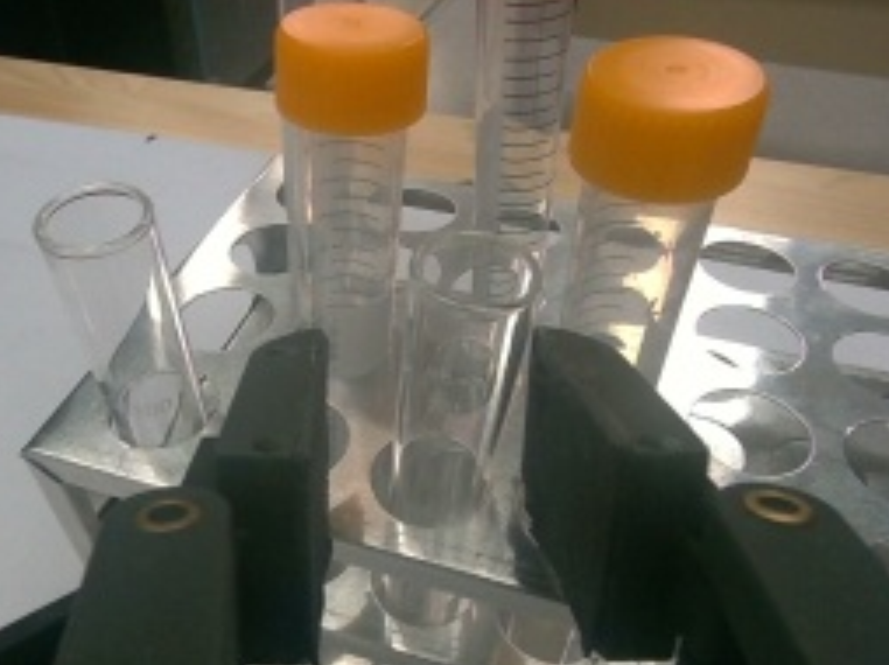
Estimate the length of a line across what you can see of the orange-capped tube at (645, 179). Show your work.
True size: about 3.7 cm
Edge pixels: (593, 335), (692, 40)
Size in pixels = sqrt((692 - 593)^2 + (335 - 40)^2) = 311 px
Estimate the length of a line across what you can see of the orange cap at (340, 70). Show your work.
True size: about 2.0 cm
Edge pixels: (278, 70), (425, 70)
Size in pixels = 425 - 278 = 147 px
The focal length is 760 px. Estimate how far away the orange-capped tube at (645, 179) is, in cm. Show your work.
Depth = focal length * true size / size in pixels = 760 * 3.7 / 311 = 9.0 cm
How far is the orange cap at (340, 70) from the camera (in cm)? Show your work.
Depth = focal length * true size / size in pixels = 760 * 2.0 / 147 = 10.3 cm
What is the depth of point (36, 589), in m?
0.19
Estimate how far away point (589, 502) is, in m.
0.08
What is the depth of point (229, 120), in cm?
40.7
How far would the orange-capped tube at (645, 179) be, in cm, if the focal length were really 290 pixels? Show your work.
Depth = focal length * true size / size in pixels = 290 * 3.7 / 311 = 3.5 cm
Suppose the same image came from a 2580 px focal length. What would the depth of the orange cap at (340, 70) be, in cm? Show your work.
Depth = focal length * true size / size in pixels = 2580 * 2.0 / 147 = 35.1 cm
